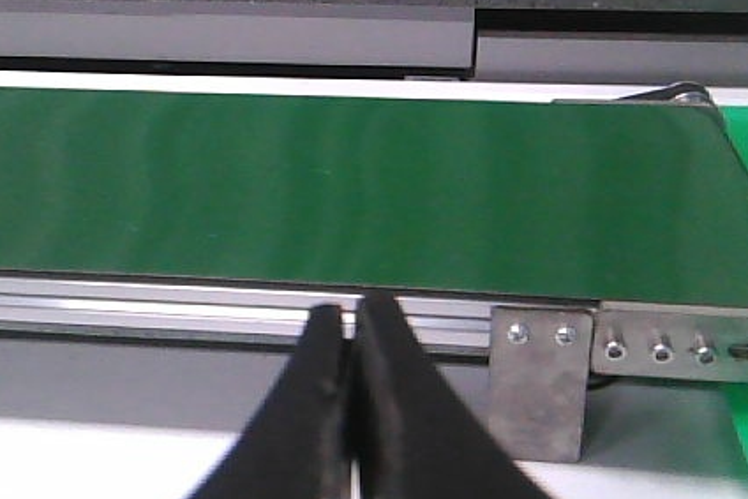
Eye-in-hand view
Should the jaws be shifted right to match up with the metal bracket at [537, 344]?
A: No
B: Yes
B
How far should I advance the hand so its fingertips are level with the metal bracket at [537, 344]?
A: 9.7 centimeters
B: 21.6 centimeters
C: 14.4 centimeters
D: 6.5 centimeters
C
